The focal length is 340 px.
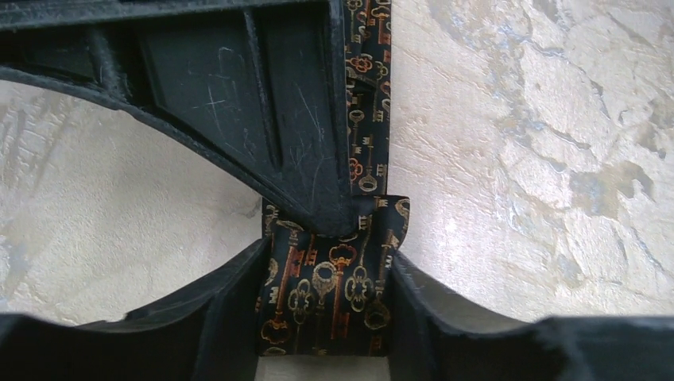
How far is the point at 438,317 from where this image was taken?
0.228 feet

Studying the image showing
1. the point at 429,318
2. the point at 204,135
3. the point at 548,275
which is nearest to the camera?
the point at 429,318

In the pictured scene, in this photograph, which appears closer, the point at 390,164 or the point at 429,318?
the point at 429,318

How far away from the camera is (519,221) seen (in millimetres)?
169

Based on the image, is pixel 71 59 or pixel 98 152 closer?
pixel 71 59

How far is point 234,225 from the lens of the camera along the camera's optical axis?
159mm

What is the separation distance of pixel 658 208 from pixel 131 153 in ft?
0.885

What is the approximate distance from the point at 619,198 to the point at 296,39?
0.609 feet

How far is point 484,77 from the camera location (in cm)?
19.8

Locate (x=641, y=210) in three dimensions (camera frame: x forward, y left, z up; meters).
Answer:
(0.175, -0.155, -0.010)

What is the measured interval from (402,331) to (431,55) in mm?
165

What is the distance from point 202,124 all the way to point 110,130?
0.109 m

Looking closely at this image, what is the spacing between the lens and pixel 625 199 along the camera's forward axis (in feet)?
0.581

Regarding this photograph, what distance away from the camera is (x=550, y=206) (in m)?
0.173

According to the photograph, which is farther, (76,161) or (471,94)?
(471,94)

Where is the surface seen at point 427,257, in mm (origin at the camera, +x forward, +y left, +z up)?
(160, -40, -31)

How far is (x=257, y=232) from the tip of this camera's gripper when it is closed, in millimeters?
34

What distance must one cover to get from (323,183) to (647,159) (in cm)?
19.2

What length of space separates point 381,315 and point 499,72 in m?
0.161

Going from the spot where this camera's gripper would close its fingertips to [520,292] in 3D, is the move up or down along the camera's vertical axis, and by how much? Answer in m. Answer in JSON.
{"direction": "down", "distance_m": 0.022}

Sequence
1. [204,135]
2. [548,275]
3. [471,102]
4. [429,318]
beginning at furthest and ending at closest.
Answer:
[471,102] > [548,275] > [204,135] > [429,318]

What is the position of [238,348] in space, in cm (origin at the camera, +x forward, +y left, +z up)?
(9.4, 2.8, -4.3)

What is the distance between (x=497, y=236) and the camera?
166 millimetres

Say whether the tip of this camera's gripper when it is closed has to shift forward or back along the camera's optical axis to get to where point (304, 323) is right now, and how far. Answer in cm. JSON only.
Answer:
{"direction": "back", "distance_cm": 3.5}

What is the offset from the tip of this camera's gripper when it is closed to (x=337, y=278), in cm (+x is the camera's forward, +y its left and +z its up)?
(-3.2, -0.6, -0.5)

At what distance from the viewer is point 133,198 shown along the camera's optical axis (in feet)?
0.525

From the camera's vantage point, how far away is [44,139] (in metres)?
0.167
